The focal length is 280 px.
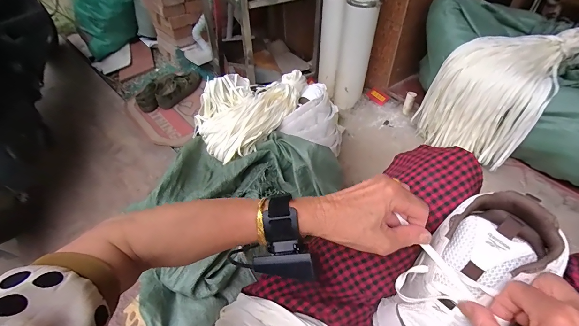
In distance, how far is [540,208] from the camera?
0.945ft

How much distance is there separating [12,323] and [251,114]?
59.7cm

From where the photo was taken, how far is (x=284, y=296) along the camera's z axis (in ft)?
1.102

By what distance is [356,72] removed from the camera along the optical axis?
3.404ft

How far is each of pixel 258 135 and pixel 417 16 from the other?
0.693 metres

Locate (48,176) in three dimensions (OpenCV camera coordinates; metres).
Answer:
(-0.771, 0.044, 0.896)

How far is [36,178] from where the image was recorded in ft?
2.807

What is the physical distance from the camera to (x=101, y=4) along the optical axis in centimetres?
135.6

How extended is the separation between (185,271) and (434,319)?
1.674 ft

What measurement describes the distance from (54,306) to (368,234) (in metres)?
0.257

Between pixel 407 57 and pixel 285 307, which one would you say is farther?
pixel 407 57

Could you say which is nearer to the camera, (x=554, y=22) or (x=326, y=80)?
(x=554, y=22)

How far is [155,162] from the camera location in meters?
1.091

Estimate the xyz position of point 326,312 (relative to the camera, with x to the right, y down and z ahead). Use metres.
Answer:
(0.041, 0.167, 0.315)

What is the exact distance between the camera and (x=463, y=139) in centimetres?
80.6

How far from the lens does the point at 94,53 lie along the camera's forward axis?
1574 millimetres

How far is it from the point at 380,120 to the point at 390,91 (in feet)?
0.462

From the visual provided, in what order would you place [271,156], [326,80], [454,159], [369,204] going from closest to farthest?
[369,204]
[454,159]
[271,156]
[326,80]

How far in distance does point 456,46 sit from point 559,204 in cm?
50.3

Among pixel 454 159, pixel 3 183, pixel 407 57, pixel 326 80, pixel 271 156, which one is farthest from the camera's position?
pixel 326 80

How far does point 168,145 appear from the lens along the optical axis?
1.090 meters

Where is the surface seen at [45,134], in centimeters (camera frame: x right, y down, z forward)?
(-83.4, -9.7, 95.8)
